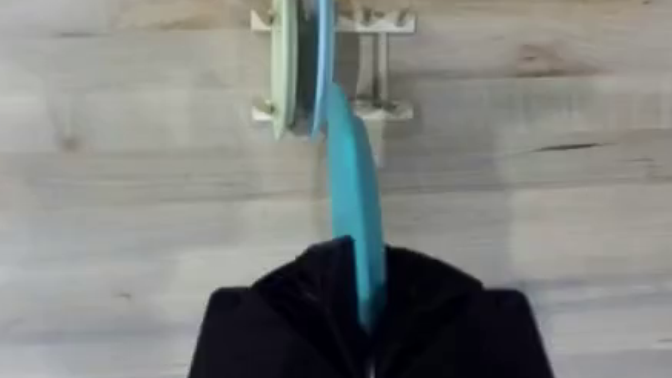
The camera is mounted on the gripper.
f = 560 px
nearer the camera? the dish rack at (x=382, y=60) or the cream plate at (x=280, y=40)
cream plate
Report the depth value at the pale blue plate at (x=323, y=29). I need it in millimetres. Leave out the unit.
340
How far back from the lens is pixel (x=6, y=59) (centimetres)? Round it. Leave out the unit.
46
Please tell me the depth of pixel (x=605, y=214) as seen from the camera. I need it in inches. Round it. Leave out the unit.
18
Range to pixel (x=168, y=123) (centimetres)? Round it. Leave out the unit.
46
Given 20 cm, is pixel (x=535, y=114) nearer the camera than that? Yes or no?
No
